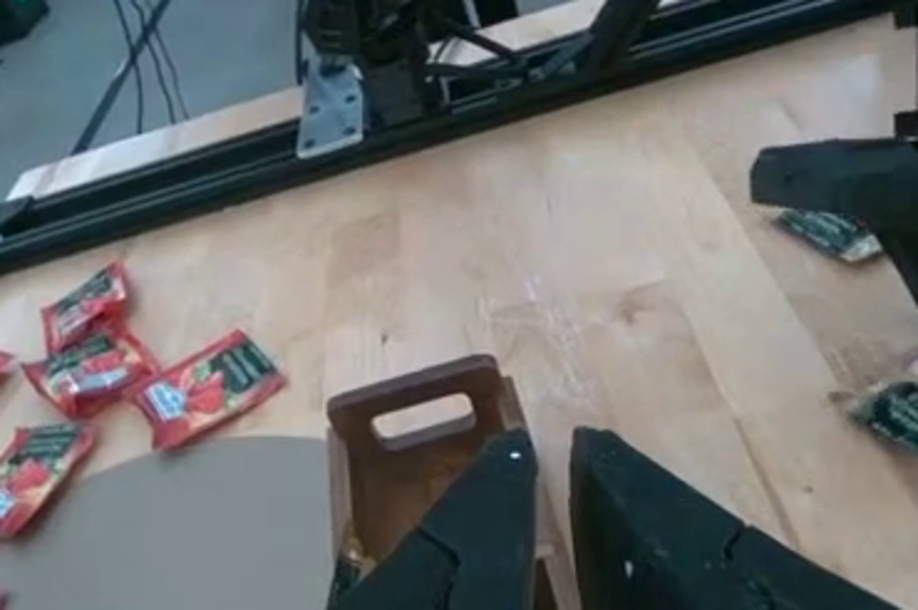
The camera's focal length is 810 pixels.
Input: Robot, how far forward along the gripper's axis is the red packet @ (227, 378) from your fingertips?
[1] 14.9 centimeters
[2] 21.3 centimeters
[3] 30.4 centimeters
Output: 3
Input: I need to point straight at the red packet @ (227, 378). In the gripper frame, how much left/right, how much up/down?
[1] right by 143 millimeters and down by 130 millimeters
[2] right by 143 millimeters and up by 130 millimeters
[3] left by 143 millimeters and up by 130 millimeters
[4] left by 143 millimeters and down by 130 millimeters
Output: 4
